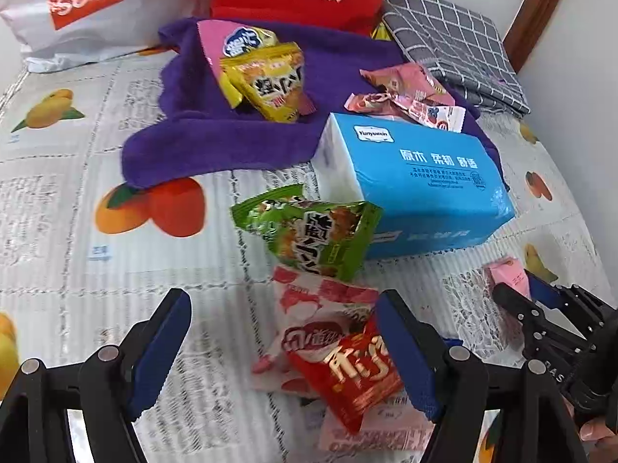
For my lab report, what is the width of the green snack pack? 0.039 m
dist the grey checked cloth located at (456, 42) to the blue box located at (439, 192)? 0.417 m
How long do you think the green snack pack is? 0.080 m
